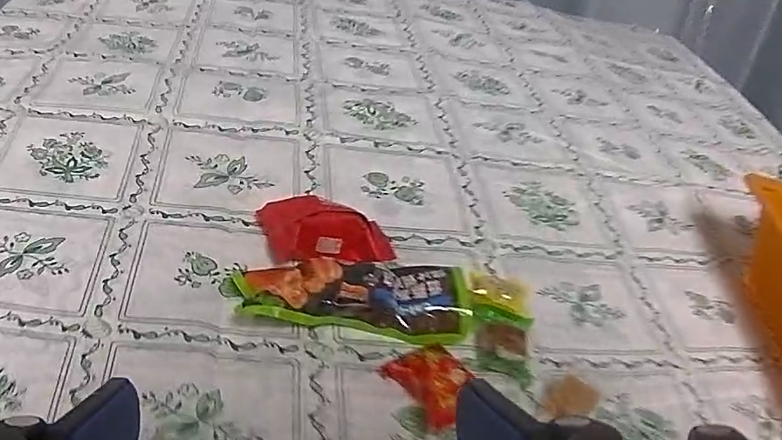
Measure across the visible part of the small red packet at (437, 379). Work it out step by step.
Real span ≈ 2.8 cm
Endpoints: (412, 401), (460, 362)
Apparent span = √((460 − 412)² + (401 − 362)²) = 62 px
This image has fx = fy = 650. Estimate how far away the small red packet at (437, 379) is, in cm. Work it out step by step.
Distance = focal length × real span / apparent span = 650 × 2.8 / 62 = 29.4 cm
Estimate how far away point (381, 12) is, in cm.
64.5
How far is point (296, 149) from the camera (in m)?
0.41
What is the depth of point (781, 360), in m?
0.32
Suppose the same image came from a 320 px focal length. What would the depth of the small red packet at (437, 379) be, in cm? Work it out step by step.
Distance = focal length × real span / apparent span = 320 × 2.8 / 62 = 14.5 cm
